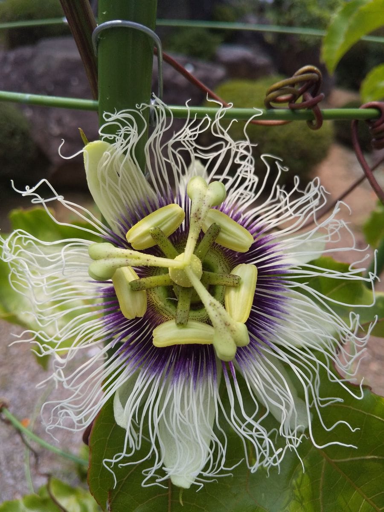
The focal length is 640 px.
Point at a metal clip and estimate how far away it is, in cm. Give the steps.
Location: (141, 30)
Endpoints: (105, 21), (161, 65)
Apparent span = sqrt((161 - 105)^2 + (65 - 21)^2) = 71 px
Physical span ≈ 1.2 cm
Depth = focal length * physical span / apparent span = 640 * 1.2 / 71 = 10.8 cm
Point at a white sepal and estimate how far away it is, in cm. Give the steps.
Location: (187, 427)
Endpoints: (181, 487), (193, 379)
Apparent span = sqrt((193 - 181)^2 + (487 - 379)^2) = 109 px
Physical span ≈ 2.1 cm
Depth = focal length * physical span / apparent span = 640 * 2.1 / 109 = 12.3 cm
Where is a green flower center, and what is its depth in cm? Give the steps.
Location: (186, 273)
Endpoints: (143, 219), (241, 345)
Apparent span = sqrt((241 - 143)^2 + (345 - 219)^2) = 160 px
Physical span ≈ 3.1 cm
Depth = focal length * physical span / apparent span = 640 * 3.1 / 160 = 12.4 cm
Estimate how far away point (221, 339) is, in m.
0.114
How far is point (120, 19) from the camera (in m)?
0.112
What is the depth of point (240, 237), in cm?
12.7
